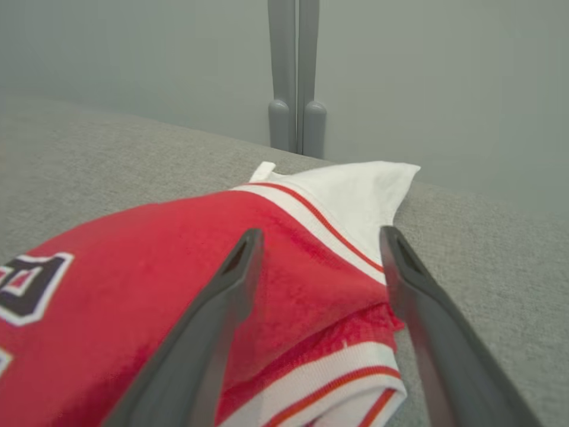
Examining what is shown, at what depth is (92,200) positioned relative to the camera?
0.213 m

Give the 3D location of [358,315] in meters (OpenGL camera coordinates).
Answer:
(0.036, -0.050, -0.140)

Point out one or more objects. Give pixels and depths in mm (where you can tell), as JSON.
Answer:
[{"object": "striped white hem", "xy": [323, 386]}, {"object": "cushion", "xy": [19, 148], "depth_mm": 259}, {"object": "grey post", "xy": [291, 77], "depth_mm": 469}]

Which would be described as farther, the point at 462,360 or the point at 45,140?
the point at 45,140

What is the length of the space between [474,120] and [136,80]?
0.585 meters

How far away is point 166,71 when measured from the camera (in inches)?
20.64

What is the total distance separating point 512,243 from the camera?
0.633ft

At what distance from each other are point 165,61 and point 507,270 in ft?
1.859

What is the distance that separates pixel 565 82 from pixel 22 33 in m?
0.893

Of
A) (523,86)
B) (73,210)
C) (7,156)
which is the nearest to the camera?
(73,210)

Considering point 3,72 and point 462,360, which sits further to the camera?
point 3,72

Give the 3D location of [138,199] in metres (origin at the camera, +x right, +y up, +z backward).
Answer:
(-0.102, 0.010, -0.214)

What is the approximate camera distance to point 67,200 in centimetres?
21.3

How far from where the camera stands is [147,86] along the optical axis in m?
0.559

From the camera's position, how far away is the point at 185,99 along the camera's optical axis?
558mm

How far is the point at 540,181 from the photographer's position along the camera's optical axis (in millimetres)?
445

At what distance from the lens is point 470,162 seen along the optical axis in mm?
467

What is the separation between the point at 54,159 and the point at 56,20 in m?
0.444
